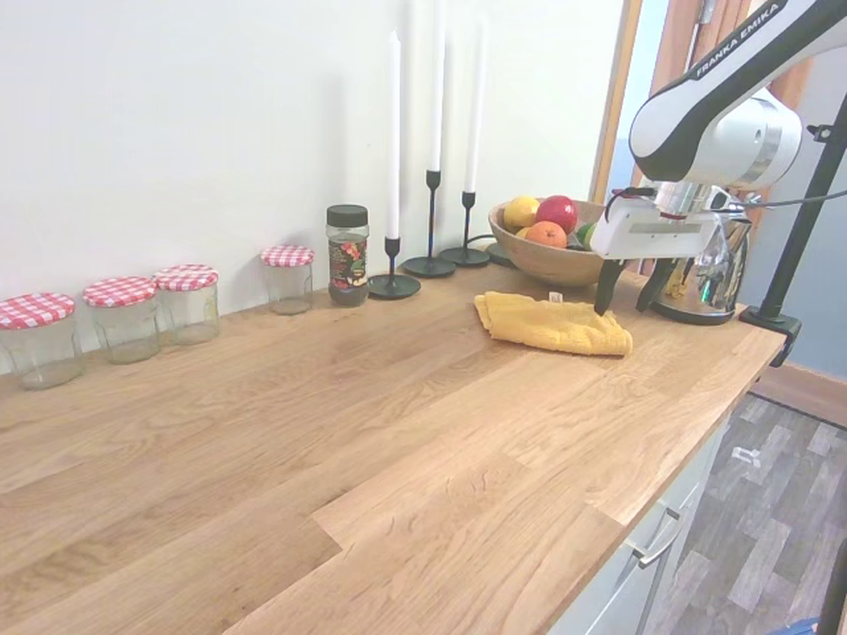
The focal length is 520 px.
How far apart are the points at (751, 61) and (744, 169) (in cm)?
13.5
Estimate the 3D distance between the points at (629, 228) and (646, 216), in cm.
2.6
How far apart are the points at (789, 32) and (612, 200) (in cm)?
26.2
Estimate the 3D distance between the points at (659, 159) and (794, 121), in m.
0.15
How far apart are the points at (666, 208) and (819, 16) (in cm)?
28.6
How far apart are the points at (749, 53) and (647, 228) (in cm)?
27.0
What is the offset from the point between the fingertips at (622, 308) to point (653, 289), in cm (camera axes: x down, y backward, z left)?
-3.0, 1.0, -4.2
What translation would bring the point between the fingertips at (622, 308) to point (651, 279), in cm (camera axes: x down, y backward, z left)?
-4.4, 0.9, -4.1
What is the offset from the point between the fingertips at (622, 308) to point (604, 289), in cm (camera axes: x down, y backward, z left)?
-2.9, 3.7, 4.2
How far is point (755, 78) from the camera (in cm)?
45.5
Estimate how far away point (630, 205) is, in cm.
66.5
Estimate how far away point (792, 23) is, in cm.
41.9
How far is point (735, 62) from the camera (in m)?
0.47
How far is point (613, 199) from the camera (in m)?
0.66
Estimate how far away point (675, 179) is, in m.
0.57
